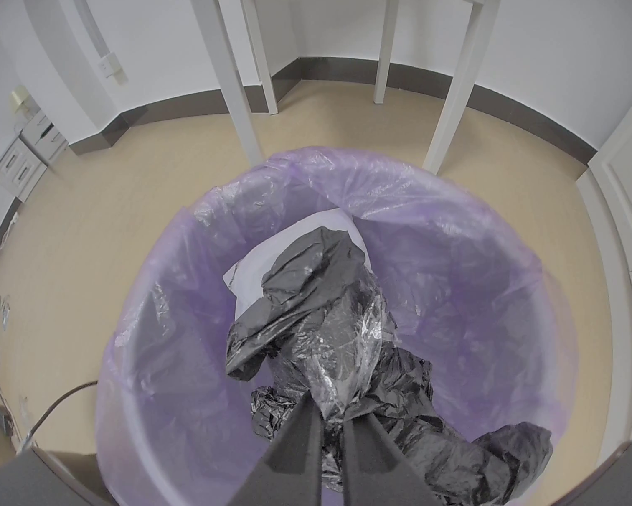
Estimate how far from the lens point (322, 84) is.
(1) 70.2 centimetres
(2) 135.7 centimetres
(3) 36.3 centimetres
1
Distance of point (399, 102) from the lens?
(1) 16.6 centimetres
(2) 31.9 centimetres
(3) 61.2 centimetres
3
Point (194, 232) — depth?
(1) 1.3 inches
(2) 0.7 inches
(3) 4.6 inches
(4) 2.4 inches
3
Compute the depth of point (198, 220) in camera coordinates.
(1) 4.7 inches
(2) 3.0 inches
1
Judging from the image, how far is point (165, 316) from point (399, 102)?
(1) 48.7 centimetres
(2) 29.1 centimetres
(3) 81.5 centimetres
3
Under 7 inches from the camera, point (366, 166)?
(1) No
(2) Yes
2
